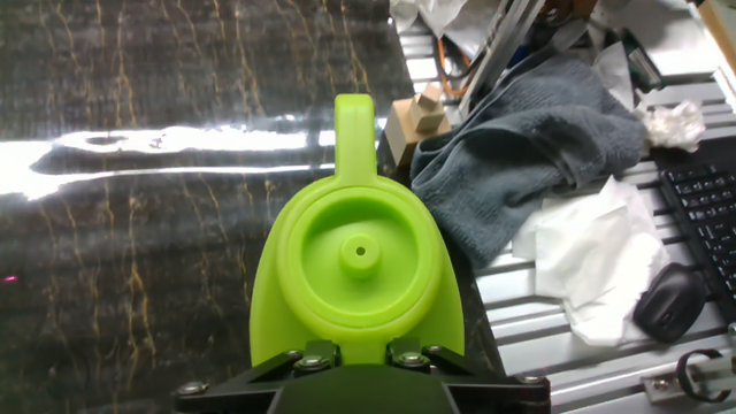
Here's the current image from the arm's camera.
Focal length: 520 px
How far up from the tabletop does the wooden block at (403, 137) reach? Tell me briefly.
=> The wooden block at (403, 137) rises 6.5 centimeters from the tabletop.
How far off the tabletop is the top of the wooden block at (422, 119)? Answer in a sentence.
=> The top of the wooden block at (422, 119) is 9.3 centimeters above the tabletop.
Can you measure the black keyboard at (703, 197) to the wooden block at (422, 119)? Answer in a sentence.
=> The actual distance between the black keyboard at (703, 197) and the wooden block at (422, 119) is close to 40.0 centimeters.
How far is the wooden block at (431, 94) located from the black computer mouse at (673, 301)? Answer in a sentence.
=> The direct distance between the wooden block at (431, 94) and the black computer mouse at (673, 301) works out to 36.6 centimeters.
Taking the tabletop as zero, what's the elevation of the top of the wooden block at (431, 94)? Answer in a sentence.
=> Measured up from the tabletop, the highest point of the wooden block at (431, 94) is at 11.1 centimeters.
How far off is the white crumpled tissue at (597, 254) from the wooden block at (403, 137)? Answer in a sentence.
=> The wooden block at (403, 137) and the white crumpled tissue at (597, 254) are 27.2 centimeters apart.
